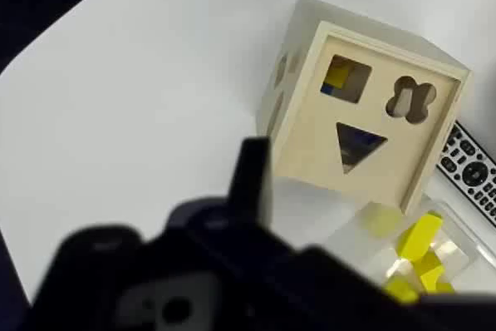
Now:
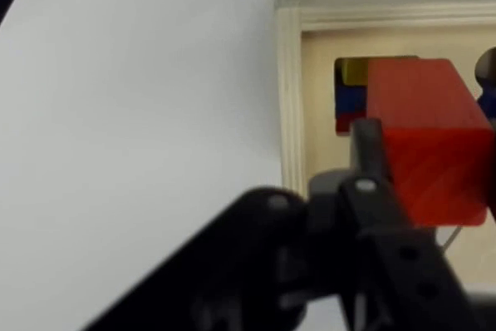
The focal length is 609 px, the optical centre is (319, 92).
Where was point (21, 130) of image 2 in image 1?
[102, 37]
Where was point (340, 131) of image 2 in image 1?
[322, 92]
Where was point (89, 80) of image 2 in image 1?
[160, 23]
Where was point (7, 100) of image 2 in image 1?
[103, 16]
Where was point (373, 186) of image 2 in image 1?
on the gripper
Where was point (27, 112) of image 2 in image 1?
[112, 28]
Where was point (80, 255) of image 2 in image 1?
[98, 132]
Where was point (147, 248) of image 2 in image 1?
[144, 142]
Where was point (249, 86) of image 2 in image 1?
[252, 61]
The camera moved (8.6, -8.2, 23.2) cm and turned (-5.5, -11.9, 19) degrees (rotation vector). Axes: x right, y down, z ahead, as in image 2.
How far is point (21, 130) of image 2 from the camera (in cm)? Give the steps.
Match in image 1: (102, 37)
Lens distortion: small
With the camera's turn undone = (102, 37) rotated by (5.5, 11.9, -19) degrees = (218, 33)
Shift in x = 218 - 21 = 197 px
Pixels from centre = 218 - 319 = -101 px
Depth = (focal length × move right - pixels from centre × move ahead) / shift = (609 × 8.6 - (-101) × 23.2) / 197 = (5237.4 - (-2343.2)) / 197 = 7580.6 / 197 = 38.5 cm
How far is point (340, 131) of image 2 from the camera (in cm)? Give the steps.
Match in image 1: (322, 92)
Lens distortion: small
With the camera's turn undone = (322, 92) rotated by (5.5, 11.9, -19) degrees = (439, 11)
Shift in y = 11 - 131 = -120 px
Pixels from centre = 11 - 92 = -81 px
Depth = (focal length × move down - pixels from centre × move ahead) / shift = (609 × (-8.2) - (-81) × 23.2) / (-120) = (-4993.8 - (-1879.2)) / (-120) = -3114.6 / (-120) = 26.0 cm
